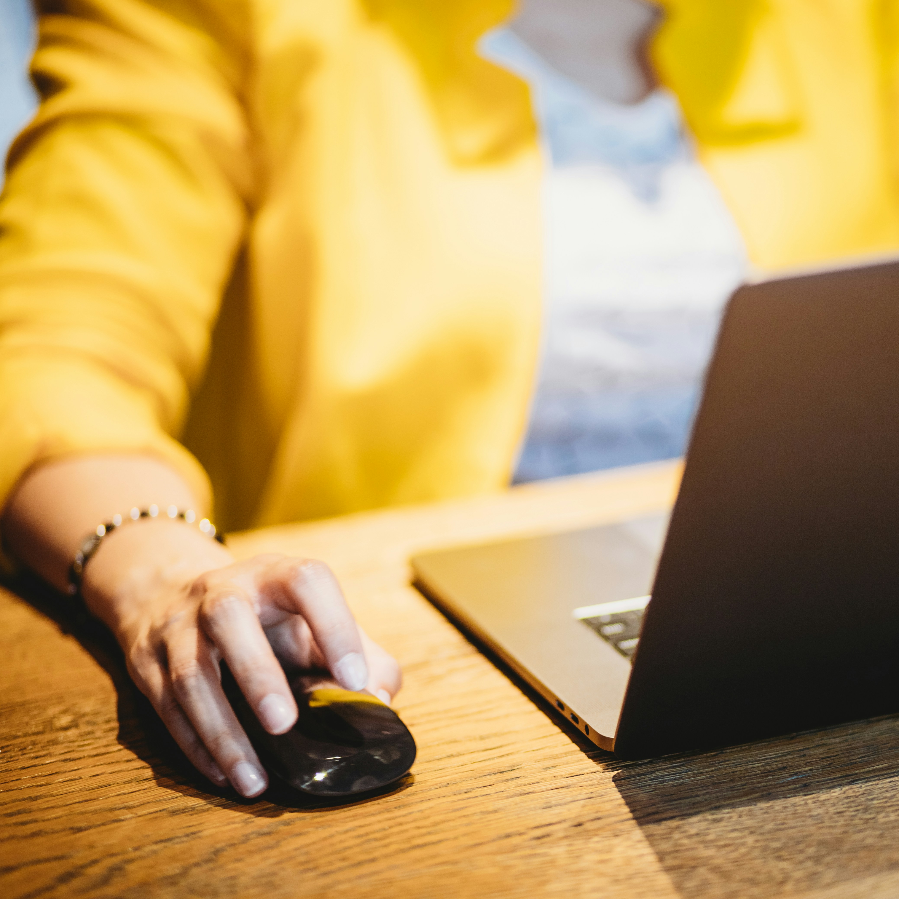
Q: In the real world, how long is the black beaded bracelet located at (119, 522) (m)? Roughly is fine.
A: 0.07 metres
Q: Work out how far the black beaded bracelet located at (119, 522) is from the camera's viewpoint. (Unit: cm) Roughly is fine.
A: 75 centimetres
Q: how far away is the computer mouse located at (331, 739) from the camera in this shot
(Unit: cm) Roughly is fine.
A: 59 centimetres
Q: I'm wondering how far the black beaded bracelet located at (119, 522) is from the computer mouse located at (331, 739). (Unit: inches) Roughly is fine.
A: 9 inches
